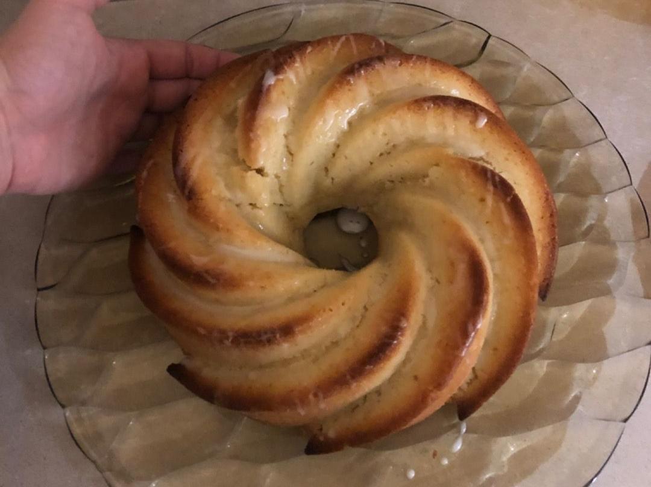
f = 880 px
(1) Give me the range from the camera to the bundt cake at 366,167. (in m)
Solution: 0.506
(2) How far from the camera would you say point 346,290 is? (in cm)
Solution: 47.1
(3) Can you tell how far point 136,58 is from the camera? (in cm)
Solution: 57.3
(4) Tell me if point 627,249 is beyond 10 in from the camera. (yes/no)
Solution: Yes.
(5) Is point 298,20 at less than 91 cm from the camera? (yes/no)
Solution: Yes.
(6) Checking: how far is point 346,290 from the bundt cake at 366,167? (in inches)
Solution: 3.1
